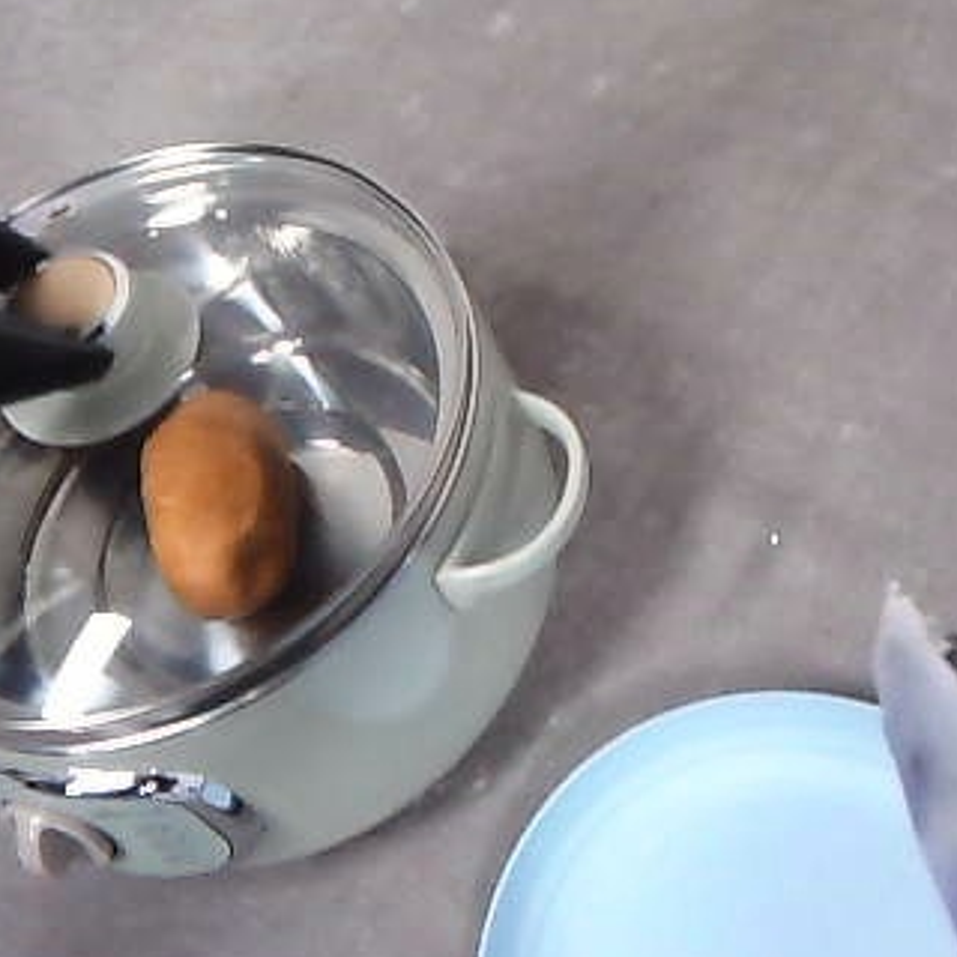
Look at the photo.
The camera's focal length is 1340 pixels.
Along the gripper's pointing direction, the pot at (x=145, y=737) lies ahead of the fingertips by 8.7 inches.
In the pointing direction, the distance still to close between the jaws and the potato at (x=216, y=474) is 12.7 inches.
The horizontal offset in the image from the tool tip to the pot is 3.2 inches left.
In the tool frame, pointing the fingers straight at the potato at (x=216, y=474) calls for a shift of 2.9 inches left and 5.0 inches down.
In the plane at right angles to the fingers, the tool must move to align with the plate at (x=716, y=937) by 3.8 inches right and 10.0 inches down.
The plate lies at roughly 17.5 inches from the camera.
